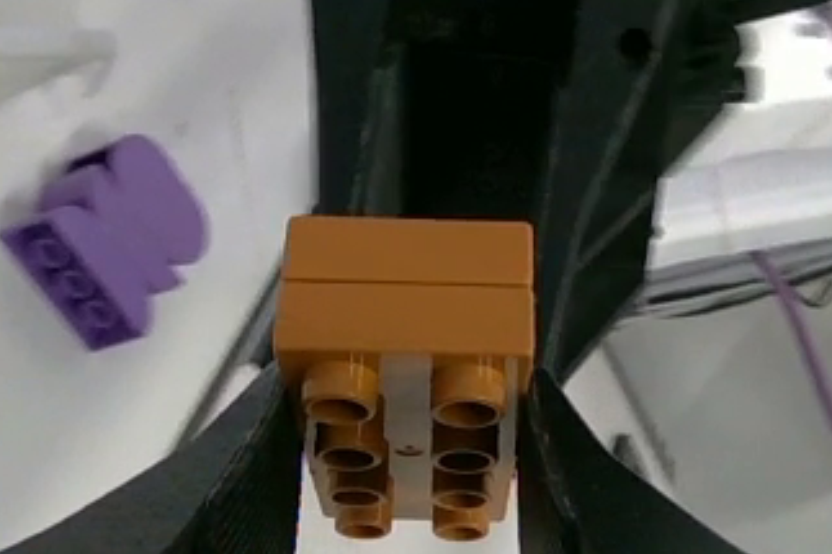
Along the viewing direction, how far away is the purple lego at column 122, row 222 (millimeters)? 412 mm
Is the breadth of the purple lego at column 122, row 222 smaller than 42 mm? no
